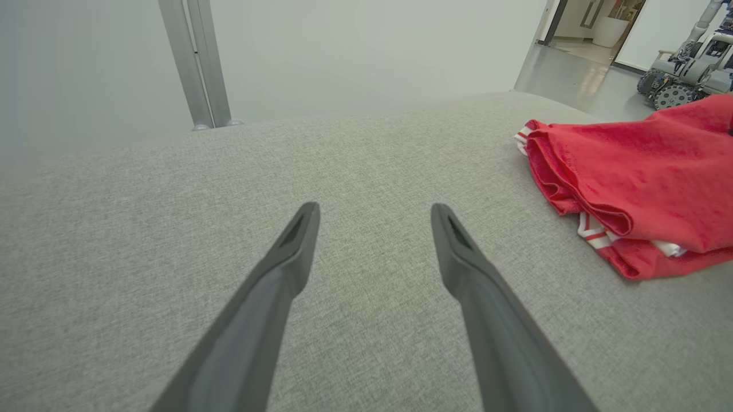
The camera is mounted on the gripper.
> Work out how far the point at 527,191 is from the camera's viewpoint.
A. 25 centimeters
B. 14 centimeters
A.
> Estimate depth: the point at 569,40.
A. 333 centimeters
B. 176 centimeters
A.
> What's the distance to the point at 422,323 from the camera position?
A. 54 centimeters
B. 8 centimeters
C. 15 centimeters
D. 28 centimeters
C.
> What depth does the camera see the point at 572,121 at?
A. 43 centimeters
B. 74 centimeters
A.
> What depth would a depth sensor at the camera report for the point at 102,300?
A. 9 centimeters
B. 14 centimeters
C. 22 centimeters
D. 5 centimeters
B.
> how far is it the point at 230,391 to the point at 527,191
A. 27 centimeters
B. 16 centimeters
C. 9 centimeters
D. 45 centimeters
A.
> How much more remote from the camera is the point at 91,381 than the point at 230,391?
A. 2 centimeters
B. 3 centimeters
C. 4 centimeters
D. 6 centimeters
D.
